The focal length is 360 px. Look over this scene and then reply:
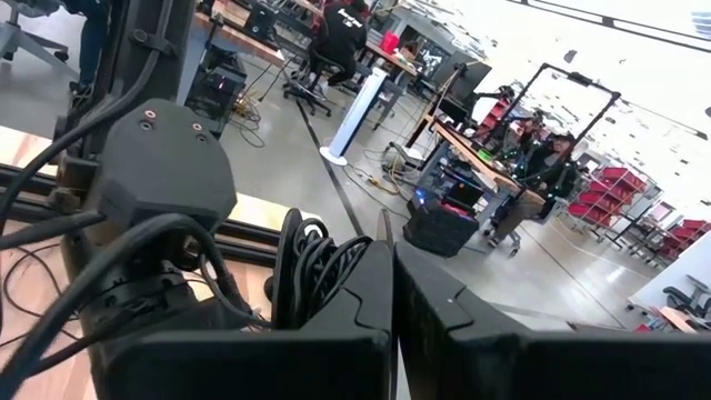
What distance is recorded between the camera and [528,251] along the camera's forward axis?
4291 millimetres

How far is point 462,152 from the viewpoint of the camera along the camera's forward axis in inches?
123.11

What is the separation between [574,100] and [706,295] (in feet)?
9.48

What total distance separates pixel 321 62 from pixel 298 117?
2.356 ft

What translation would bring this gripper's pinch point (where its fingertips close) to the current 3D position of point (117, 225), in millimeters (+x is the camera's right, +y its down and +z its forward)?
(-124, -5, 61)

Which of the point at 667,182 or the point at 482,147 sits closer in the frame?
the point at 482,147

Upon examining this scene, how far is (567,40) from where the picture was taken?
15.056 feet

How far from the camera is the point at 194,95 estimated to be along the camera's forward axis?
7.557 ft

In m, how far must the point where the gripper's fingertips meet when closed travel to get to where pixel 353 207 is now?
2.78

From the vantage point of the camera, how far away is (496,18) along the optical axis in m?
4.83

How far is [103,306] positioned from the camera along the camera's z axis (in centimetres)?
18.8

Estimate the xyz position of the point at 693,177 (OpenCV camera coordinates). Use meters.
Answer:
(4.297, -0.248, 4.475)

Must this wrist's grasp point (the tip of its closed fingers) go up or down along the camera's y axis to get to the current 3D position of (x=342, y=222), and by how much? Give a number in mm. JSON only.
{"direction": "down", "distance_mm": 166}

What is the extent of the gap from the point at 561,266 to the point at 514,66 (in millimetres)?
2756

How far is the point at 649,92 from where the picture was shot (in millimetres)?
4533

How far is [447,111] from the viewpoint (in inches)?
145.89

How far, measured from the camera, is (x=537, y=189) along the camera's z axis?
3.32 meters

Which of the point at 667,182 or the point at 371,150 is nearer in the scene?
the point at 371,150

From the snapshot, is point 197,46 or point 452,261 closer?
point 197,46

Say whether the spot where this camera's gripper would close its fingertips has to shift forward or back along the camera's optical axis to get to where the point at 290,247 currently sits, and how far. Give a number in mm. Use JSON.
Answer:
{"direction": "forward", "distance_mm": 31}

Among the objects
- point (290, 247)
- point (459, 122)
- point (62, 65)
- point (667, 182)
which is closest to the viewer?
point (290, 247)

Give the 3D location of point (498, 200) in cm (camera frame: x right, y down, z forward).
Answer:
(127.8, 3.1, 316.6)

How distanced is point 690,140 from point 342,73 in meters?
4.42

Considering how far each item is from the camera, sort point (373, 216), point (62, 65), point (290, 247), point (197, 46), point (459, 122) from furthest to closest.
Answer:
point (459, 122) → point (373, 216) → point (62, 65) → point (197, 46) → point (290, 247)

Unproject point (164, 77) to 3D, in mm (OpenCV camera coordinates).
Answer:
(-138, -87, 259)

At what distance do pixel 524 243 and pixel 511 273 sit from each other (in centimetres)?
118.9

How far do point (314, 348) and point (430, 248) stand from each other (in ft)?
9.90
